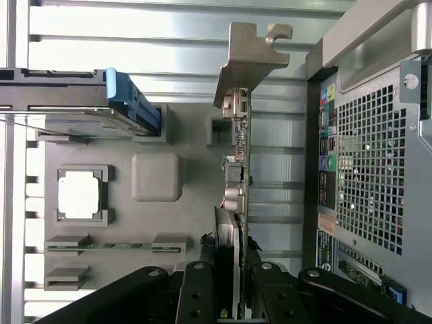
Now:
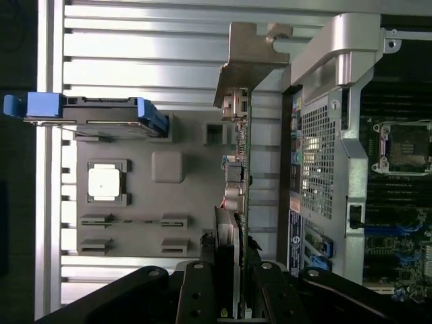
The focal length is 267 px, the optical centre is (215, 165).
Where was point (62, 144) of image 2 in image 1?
[27, 146]
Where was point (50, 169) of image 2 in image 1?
[12, 177]
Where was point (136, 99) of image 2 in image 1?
[104, 72]
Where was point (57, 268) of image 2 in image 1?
[19, 305]
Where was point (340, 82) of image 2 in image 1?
[420, 47]
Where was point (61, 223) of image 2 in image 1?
[25, 247]
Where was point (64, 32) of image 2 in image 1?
[30, 4]
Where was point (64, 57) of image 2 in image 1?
[30, 36]
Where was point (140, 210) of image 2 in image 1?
[126, 230]
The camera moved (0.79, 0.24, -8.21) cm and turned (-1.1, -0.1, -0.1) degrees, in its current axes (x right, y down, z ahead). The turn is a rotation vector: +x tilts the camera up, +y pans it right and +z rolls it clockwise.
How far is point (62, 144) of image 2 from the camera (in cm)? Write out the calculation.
Match in image 1: (27, 146)
Lens distortion: small
Without the rotation = (27, 146) rotated by (1.1, 0.1, 0.1) degrees = (27, 141)
Shift in x = 27 - 62 = -35 px
Pixels from centre = 27 - 215 = -188 px
Depth = (focal length * move right - pixels from centre * move ahead) / shift = (267 * 0.79 - (-188) * (-8.21)) / (-35) = (210.93 - 1543.48) / (-35) = -1332.55 / (-35) = 38.1 cm
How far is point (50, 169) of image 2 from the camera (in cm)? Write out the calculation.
Match in image 1: (12, 177)
Lens distortion: small
Without the rotation = (12, 177) rotated by (1.1, 0.1, 0.1) degrees = (13, 172)
Shift in x = 13 - 50 = -37 px
Pixels from centre = 13 - 215 = -202 px
Depth = (focal length * move right - pixels from centre * move ahead) / shift = (267 * 0.79 - (-202) * (-8.21)) / (-37) = (210.93 - 1658.42) / (-37) = -1447.49 / (-37) = 39.1 cm
